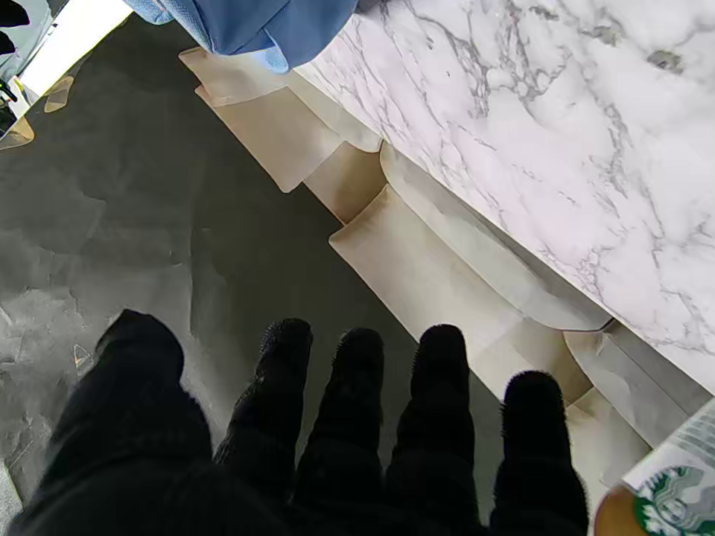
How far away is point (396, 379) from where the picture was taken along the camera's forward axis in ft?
2.127

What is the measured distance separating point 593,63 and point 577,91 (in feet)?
0.068

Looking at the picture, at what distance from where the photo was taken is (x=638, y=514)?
121mm

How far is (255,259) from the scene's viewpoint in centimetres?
71.7

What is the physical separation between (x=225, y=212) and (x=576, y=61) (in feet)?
2.141

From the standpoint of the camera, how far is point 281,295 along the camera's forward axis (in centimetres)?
69.4

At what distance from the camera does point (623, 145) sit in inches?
8.43

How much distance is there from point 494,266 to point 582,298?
0.405 ft

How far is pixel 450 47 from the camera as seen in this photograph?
0.262 metres

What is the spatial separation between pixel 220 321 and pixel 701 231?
63.6cm

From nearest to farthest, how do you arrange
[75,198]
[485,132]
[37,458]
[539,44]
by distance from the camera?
[539,44] < [485,132] < [37,458] < [75,198]

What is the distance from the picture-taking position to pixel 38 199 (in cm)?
84.6

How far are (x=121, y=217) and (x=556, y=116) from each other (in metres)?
0.799

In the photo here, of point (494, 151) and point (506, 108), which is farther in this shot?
point (494, 151)

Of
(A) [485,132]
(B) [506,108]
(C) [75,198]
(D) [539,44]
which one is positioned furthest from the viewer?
(C) [75,198]

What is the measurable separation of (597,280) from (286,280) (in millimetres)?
473

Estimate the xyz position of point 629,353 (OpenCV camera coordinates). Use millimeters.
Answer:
(364, 117, 575)

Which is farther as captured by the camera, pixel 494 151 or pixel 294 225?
pixel 294 225

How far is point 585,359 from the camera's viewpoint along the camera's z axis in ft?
1.919

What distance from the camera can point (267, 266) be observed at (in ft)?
2.334

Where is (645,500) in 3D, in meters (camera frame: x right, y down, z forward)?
(0.083, 0.068, 0.122)

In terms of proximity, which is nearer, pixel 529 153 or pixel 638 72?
pixel 638 72

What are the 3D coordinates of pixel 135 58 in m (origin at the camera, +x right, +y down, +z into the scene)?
(-0.504, -0.475, 0.896)
